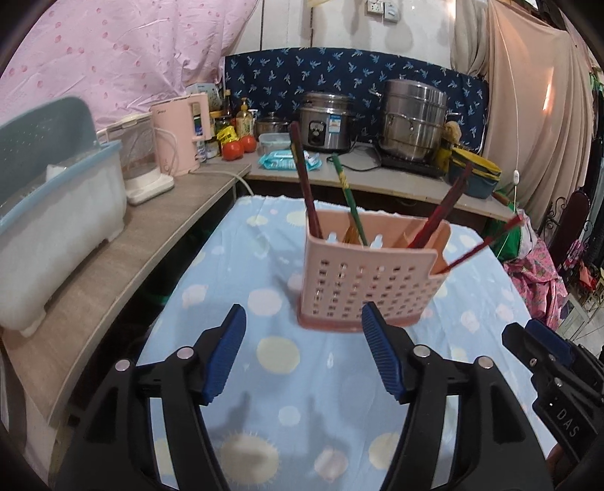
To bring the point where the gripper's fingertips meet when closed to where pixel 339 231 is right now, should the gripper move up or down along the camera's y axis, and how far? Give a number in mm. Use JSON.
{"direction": "up", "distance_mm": 51}

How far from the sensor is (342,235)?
276 millimetres

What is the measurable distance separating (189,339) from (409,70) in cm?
133.4

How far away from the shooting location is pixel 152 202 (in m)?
0.48

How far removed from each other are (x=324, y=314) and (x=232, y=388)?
0.14 metres

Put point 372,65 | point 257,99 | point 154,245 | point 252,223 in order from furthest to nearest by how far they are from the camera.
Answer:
point 257,99, point 372,65, point 252,223, point 154,245

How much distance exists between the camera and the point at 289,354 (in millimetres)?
264

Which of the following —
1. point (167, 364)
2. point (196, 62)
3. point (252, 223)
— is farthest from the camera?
point (196, 62)

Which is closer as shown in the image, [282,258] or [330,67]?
[282,258]

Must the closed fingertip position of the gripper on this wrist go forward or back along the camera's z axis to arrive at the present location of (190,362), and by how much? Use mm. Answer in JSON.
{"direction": "back", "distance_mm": 65}

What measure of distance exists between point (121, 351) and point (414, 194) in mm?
945

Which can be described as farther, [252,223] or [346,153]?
[346,153]

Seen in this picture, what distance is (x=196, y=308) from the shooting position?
30.3 centimetres

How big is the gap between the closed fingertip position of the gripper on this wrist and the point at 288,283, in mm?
227

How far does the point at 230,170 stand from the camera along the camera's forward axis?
0.65m

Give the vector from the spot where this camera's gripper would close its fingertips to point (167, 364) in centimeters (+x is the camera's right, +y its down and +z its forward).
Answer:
(-4.6, 0.6, -6.9)

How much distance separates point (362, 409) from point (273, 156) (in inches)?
28.54

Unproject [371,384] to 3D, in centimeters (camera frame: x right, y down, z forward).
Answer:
(8.3, 16.7, 23.4)

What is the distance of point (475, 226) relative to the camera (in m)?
0.77

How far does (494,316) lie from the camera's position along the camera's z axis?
304 millimetres

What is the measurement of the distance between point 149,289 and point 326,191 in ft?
1.99

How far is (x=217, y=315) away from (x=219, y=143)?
76.3 cm

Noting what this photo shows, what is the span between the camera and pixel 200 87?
0.87m

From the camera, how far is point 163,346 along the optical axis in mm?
248

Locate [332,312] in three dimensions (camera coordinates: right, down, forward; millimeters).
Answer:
(36, 82, 275)

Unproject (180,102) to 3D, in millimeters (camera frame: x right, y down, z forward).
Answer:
(-347, -407, 502)

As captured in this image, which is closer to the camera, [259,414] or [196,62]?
[259,414]
